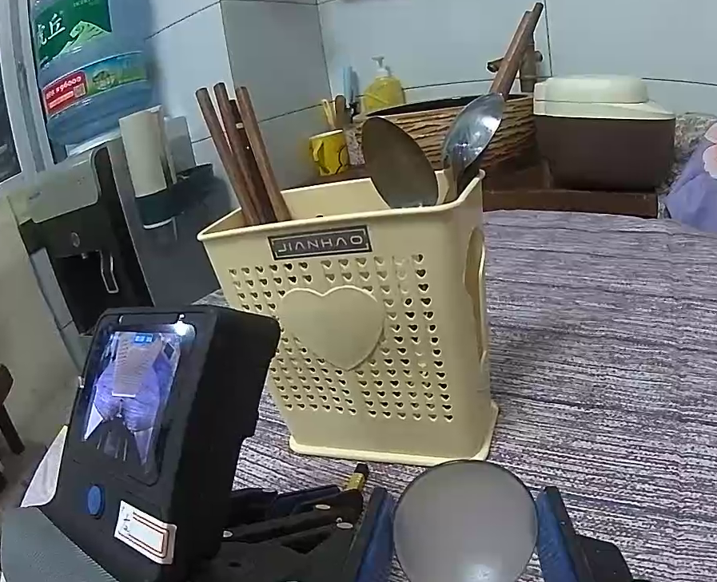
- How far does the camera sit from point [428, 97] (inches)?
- 47.7 in
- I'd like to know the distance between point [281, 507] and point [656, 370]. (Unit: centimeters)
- 26.0 cm
